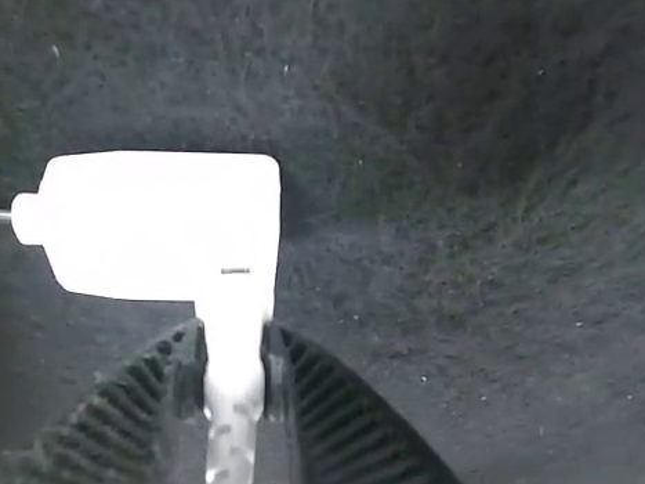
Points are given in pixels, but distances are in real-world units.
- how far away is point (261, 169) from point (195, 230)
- 1.8cm
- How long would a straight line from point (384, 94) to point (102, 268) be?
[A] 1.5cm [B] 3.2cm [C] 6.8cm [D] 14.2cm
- [C] 6.8cm
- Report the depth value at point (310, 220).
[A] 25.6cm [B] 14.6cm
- [B] 14.6cm
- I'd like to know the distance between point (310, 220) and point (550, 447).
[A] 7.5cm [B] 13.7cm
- [B] 13.7cm
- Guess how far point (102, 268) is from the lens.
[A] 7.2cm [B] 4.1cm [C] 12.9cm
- [C] 12.9cm
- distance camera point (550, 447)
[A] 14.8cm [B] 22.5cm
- [B] 22.5cm
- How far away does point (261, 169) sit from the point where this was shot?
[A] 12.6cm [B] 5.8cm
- [A] 12.6cm
